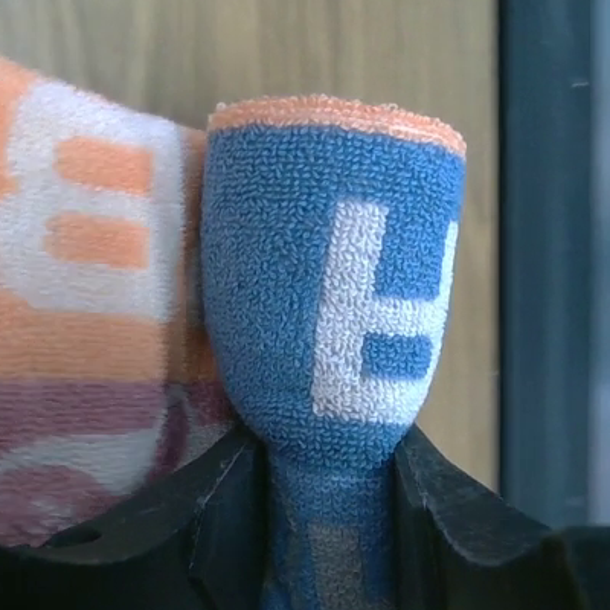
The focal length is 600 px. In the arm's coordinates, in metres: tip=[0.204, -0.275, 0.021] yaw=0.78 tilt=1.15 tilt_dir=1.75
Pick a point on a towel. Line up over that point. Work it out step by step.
Towel: at (333, 195)
Where the gripper would land: (277, 417)
Error right in the image ≈ -0.033 m (measured in the arm's xy plane; from this camera angle, the point appears right of the landing spot)
Error up in the image ≈ 0.046 m
Image right, in the arm's axes = (cos(yaw), sin(yaw)) = (cos(0.78), sin(0.78)) = (0.711, 0.703)
Image up, in the arm's axes = (-sin(yaw), cos(yaw)) = (-0.703, 0.711)
Move = error right × image right + error up × image up = -0.033 × (0.711, 0.703) + 0.046 × (-0.703, 0.711) = (-0.056, 0.010) m
New position = tip + move = (0.204, -0.275) + (-0.056, 0.010) = (0.148, -0.265) m
Length of the move = √((-0.056)² + 0.010²) = 0.057 m
Already lined up (within 0.02 m)? 0.057 ≥ 0.02, so no
